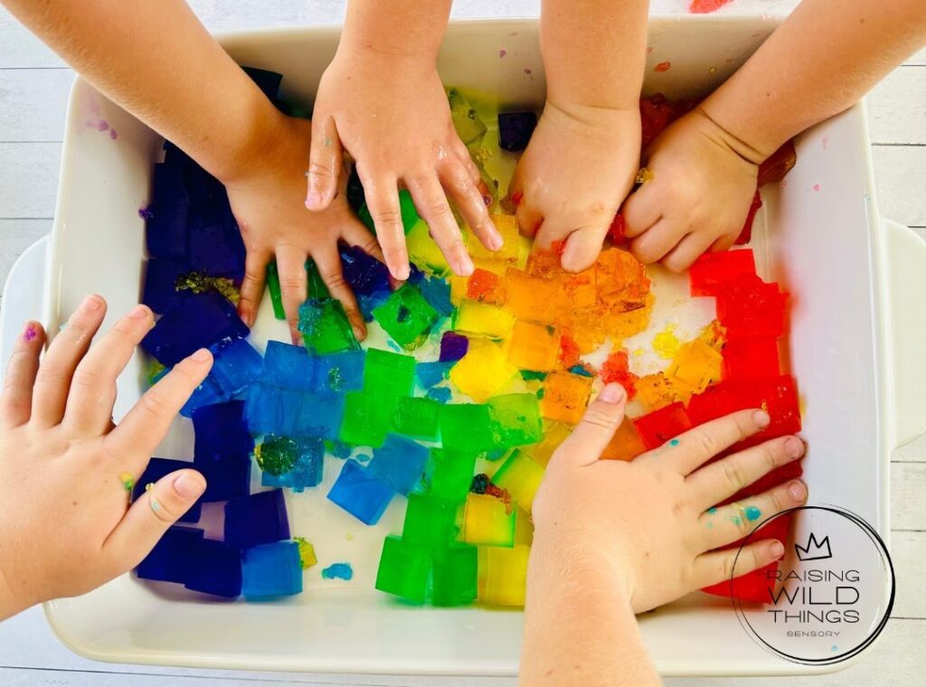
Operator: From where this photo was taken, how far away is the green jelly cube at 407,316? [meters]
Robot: 0.527 meters
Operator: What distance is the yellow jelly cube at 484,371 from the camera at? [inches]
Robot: 20.6 inches
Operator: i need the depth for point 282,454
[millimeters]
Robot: 518 millimeters
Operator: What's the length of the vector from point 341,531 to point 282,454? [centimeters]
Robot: 4.4 centimeters
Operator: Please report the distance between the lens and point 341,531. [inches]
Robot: 20.8 inches
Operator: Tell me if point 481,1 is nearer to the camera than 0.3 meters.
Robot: nope
